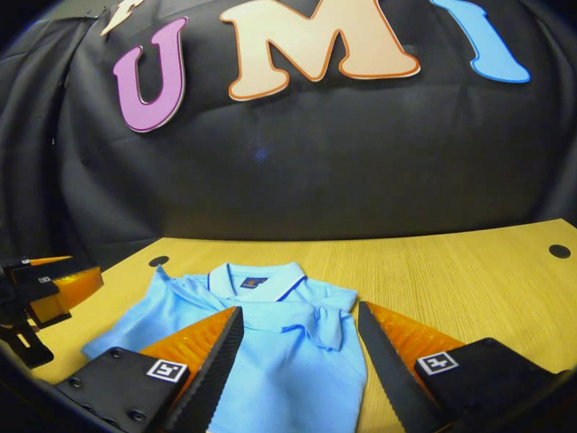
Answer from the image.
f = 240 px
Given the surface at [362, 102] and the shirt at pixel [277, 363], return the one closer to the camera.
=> the shirt at pixel [277, 363]
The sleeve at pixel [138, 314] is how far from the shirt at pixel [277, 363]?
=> 0.237 meters
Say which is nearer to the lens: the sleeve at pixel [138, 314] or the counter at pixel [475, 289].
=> the counter
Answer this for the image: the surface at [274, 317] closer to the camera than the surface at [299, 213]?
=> yes
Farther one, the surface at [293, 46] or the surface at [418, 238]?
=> the surface at [418, 238]
